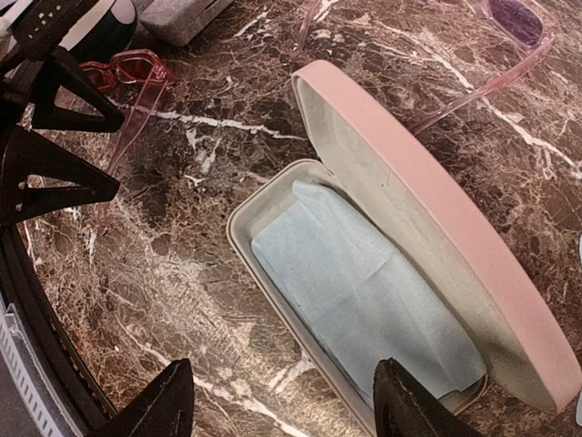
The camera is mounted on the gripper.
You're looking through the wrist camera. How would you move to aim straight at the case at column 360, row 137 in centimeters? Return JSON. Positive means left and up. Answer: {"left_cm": -2.5, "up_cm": 6.9}
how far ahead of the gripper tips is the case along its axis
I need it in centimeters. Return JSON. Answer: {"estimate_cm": 3.7}
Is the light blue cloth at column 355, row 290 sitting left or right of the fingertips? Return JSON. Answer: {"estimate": "right"}
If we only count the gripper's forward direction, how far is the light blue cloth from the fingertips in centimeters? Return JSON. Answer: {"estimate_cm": 6.4}
